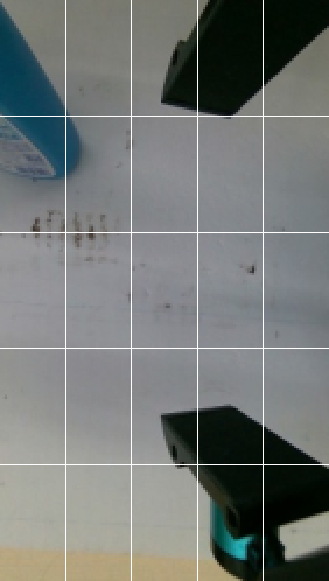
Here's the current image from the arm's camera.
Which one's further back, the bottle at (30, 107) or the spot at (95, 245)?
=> The spot at (95, 245) is further away.
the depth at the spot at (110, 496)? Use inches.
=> The spot at (110, 496) sits about 10 inches away.
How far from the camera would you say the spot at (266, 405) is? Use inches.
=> Approximately 10 inches.
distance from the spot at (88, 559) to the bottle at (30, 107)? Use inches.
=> Roughly 14 inches.
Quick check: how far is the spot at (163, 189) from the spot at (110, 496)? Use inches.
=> About 10 inches.
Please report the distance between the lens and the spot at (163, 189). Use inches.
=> 10 inches from the camera.
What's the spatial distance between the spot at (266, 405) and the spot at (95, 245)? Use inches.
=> About 8 inches.
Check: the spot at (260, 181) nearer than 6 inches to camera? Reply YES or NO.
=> NO
